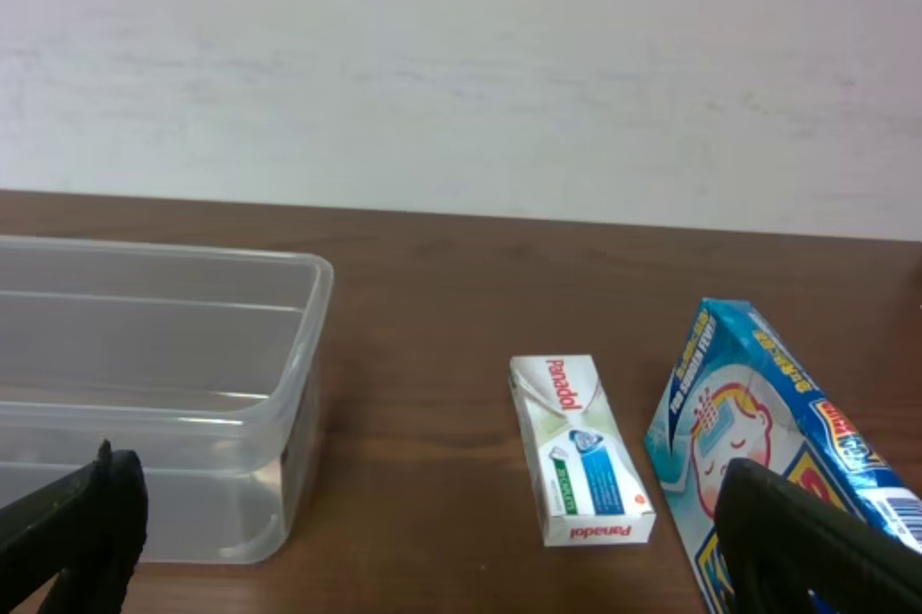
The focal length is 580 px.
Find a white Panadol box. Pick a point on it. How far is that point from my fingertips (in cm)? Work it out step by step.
Where the fingertips would meet: pixel (428, 503), depth ≈ 9.5 cm
White Panadol box: pixel (596, 507), depth ≈ 27.1 cm
Ahead = object depth - fingertip depth = 27.1 - 9.5 = 17.6 cm
Right of the fingertips ≈ 7.8 cm
Down from the fingertips ≈ 6.7 cm
Distance = √(ahead² + right² + down²) = √(17.6² + 7.8² + 6.7²) = 20.4 cm
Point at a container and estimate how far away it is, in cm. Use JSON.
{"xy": [52, 345], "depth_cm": 33.9}
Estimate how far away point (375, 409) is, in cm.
35.6
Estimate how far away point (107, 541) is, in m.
0.085
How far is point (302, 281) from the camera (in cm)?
31.0
